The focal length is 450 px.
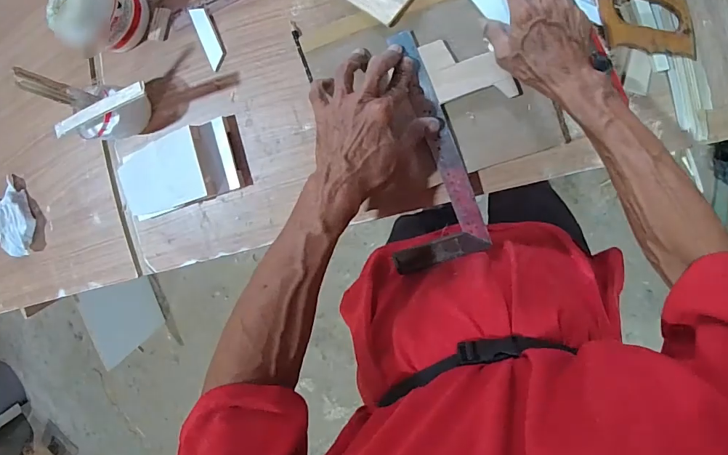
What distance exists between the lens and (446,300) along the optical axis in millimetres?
428

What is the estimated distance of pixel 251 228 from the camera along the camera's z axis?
52.8 centimetres

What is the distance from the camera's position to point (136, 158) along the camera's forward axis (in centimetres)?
48.5

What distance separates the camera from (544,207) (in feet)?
2.282

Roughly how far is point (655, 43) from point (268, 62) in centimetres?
44.2

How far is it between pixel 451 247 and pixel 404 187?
0.294ft

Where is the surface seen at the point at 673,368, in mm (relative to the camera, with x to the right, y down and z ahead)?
(197, 94, 229)

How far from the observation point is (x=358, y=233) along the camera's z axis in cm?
126.7

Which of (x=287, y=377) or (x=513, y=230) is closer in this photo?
(x=287, y=377)

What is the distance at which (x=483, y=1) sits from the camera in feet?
1.379

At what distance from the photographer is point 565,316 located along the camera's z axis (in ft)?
1.273

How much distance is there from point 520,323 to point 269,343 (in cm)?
21.9

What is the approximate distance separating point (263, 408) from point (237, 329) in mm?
68

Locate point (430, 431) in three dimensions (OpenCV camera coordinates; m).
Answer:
(0.040, 0.130, 0.262)

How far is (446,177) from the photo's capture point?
1.542ft

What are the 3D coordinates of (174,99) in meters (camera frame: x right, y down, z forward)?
(-0.238, -0.156, 0.502)

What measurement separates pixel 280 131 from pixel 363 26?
15.1cm

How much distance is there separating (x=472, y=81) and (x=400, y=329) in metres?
0.266

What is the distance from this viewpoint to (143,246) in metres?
0.554
